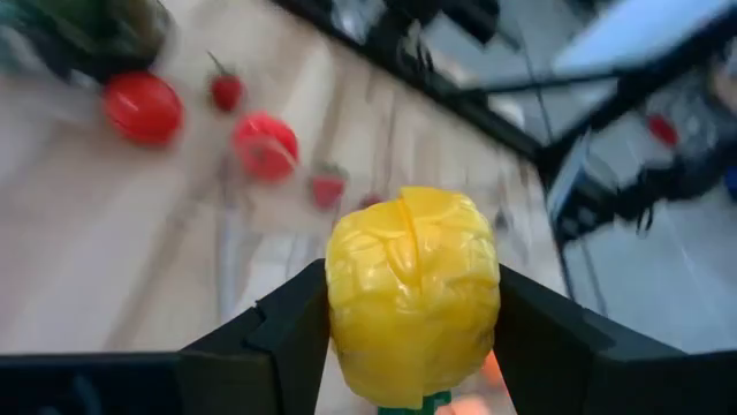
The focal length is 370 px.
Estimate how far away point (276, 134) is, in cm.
32.1
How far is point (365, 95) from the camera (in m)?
0.513
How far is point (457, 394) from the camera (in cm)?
34.4
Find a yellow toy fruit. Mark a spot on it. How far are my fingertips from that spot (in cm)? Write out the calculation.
Where the fingertips would meet: pixel (406, 276), depth ≈ 11.0 cm
Yellow toy fruit: pixel (411, 293), depth ≈ 8.1 cm
Ahead = object depth - fingertip depth = 8.1 - 11.0 = -2.9 cm
Right of the fingertips ≈ -0.1 cm
Down from the fingertips ≈ -0.1 cm
Distance = sqrt(ahead^2 + right^2 + down^2) = sqrt((-2.9)^2 + (-0.1)^2 + (-0.1)^2) = 2.9 cm
